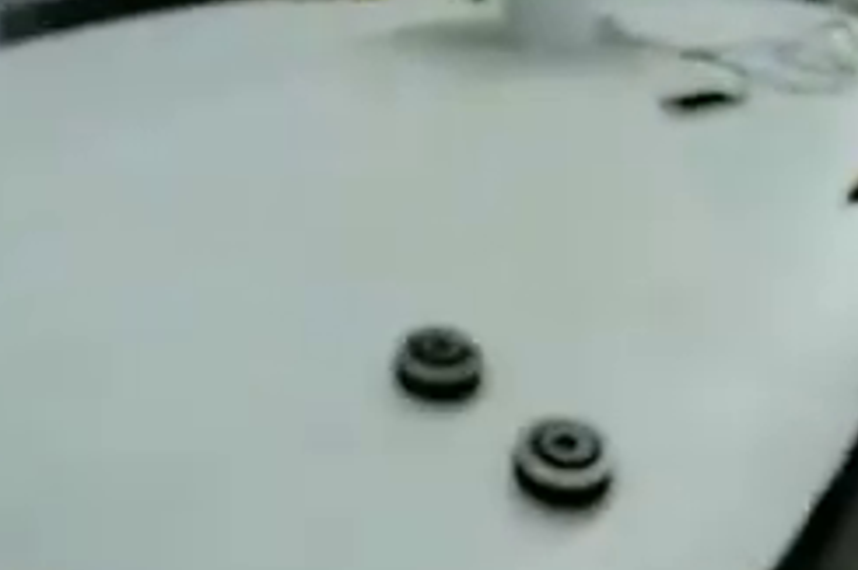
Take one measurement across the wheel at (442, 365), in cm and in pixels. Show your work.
Physical size ≈ 4.2 cm
Opposite edges: (393, 365), (481, 365)
Size in pixels = 481 - 393 = 88 px
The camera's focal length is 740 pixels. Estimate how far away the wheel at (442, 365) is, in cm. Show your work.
Distance = focal length · physical size / size in pixels = 740 · 4.2 / 88 = 35.3 cm
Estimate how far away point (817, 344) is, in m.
0.411
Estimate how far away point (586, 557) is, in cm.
27.3
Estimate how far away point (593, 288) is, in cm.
45.2
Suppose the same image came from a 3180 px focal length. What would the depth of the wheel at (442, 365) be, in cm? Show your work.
Distance = focal length · physical size / size in pixels = 3180 · 4.2 / 88 = 151.8 cm
